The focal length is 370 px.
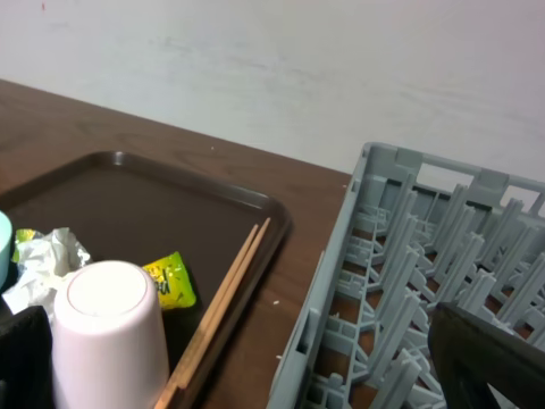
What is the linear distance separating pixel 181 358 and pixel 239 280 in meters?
0.094

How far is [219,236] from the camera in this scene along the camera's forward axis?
1.331 feet

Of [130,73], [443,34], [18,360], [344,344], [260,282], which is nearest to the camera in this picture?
[18,360]

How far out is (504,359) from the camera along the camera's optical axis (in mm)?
73

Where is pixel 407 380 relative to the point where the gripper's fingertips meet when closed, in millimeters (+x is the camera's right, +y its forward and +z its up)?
(88, 132, -71)

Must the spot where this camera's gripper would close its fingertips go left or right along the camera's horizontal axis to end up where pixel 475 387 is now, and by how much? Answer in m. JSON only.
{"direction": "right", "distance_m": 0.051}

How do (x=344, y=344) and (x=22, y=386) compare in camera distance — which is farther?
(x=344, y=344)

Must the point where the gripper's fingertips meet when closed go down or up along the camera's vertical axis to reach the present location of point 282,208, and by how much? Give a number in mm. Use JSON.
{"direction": "up", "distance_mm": 30}

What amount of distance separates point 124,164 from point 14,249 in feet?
0.793

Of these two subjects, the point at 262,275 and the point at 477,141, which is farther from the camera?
the point at 477,141

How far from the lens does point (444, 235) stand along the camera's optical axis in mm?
436

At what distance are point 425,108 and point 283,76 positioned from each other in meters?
0.215

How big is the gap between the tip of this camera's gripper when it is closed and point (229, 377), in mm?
195

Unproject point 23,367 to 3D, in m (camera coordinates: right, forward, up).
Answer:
(-0.054, 0.075, -0.035)

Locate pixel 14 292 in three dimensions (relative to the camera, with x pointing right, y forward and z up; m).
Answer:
(-0.190, 0.254, -0.065)

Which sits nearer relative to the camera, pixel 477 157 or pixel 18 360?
pixel 18 360

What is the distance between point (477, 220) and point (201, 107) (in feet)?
1.508

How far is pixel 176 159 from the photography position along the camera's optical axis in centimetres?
55.7

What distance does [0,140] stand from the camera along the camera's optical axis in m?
0.515

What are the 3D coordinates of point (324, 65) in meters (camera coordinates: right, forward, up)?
(0.076, 0.558, 0.209)

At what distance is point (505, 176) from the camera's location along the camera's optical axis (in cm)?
41.6

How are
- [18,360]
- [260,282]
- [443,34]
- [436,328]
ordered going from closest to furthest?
[18,360] < [436,328] < [260,282] < [443,34]

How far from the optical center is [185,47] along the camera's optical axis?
60.9 centimetres

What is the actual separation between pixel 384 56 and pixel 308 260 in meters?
0.321

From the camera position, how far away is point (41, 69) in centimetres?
72.7

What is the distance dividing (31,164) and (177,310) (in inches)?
13.09

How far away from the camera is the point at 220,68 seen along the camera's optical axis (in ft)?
1.990
